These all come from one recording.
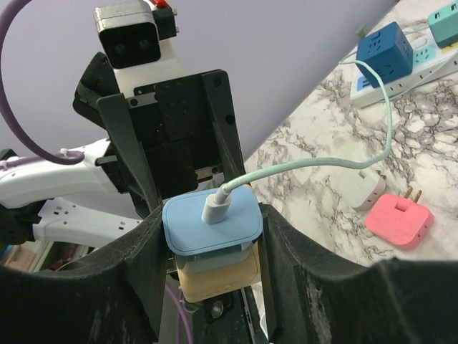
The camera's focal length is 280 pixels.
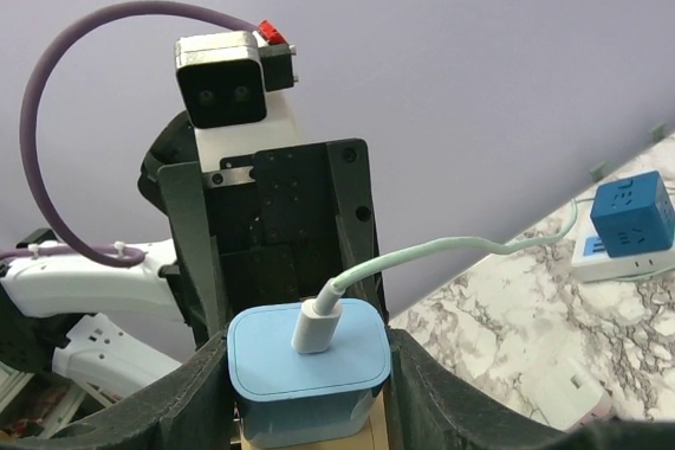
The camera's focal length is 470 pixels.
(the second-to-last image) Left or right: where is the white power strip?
right
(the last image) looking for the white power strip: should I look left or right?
right
